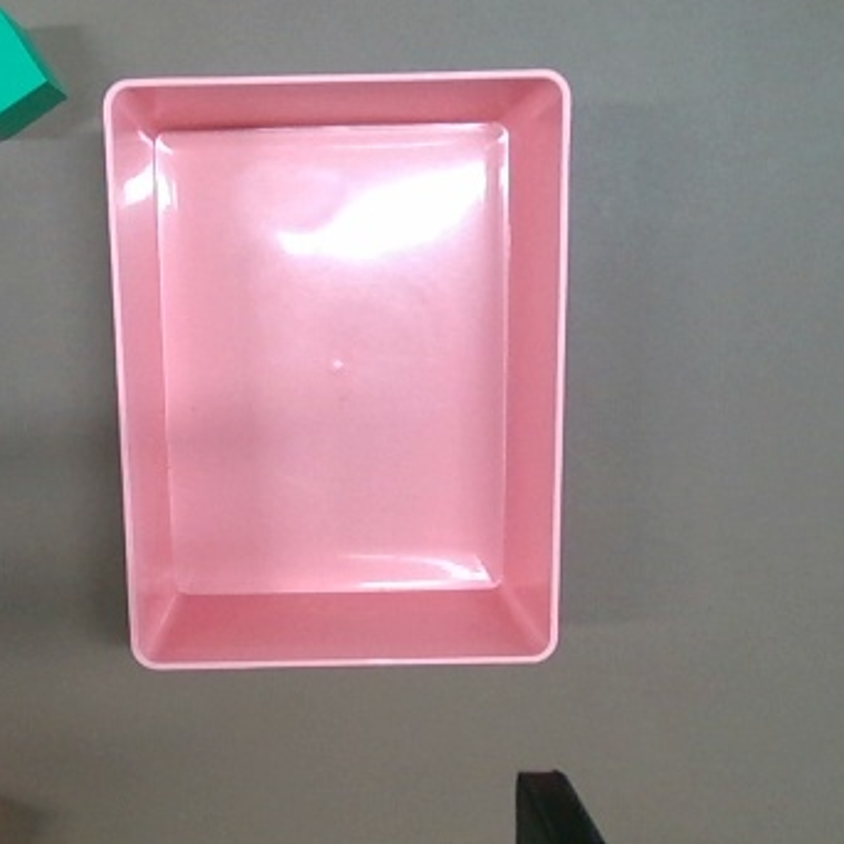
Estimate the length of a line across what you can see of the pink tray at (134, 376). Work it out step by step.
Actual size: about 32.6 cm
Opposite edges: (337, 78), (348, 665)
Apparent size = sqrt((348 - 337)^2 + (665 - 78)^2) = 587 px
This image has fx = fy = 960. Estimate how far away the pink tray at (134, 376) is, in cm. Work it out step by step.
Depth = focal length * actual size / apparent size = 960 * 32.6 / 587 = 53.3 cm
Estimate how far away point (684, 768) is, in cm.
65.9
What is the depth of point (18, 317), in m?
0.608
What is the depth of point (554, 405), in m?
0.526
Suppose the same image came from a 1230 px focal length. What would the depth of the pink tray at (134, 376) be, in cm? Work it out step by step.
Depth = focal length * actual size / apparent size = 1230 * 32.6 / 587 = 68.3 cm
